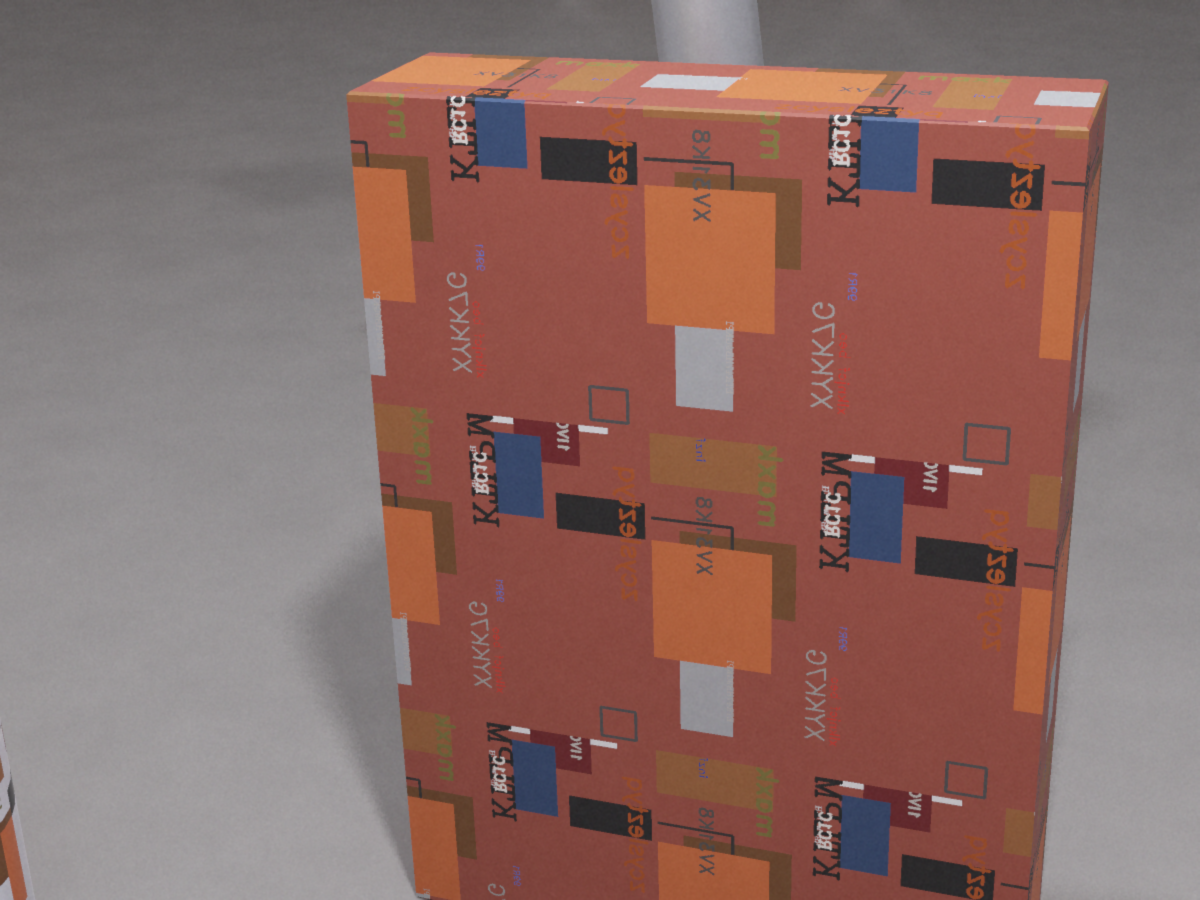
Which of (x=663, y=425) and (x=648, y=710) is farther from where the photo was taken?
(x=648, y=710)

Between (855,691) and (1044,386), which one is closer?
(1044,386)

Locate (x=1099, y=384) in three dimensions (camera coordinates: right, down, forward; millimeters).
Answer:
(282, -37, 1018)

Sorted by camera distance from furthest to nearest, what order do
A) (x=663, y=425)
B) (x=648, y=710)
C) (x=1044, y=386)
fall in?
(x=648, y=710), (x=663, y=425), (x=1044, y=386)

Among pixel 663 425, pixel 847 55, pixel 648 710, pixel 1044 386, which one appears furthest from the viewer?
pixel 847 55

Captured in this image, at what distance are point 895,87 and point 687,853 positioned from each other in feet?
0.80

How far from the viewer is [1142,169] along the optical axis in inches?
56.29

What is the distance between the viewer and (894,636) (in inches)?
20.13

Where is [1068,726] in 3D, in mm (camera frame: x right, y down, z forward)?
(181, 107, 697)

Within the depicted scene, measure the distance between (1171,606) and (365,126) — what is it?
0.45m

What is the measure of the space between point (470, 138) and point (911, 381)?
13.7 centimetres

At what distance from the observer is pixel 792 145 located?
465 mm

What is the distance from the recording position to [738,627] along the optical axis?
52.7cm

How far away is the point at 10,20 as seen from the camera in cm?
221.0

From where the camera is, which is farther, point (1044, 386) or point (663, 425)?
point (663, 425)

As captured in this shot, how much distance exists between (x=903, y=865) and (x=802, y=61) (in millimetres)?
1412

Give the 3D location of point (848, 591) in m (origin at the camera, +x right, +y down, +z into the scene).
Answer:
(0.071, 0.040, 0.511)

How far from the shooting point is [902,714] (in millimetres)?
521

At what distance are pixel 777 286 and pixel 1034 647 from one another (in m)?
0.12

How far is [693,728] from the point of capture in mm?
547

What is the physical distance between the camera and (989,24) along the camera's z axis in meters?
2.00

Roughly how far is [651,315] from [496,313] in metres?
0.05

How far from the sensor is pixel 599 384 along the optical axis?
1.677 ft
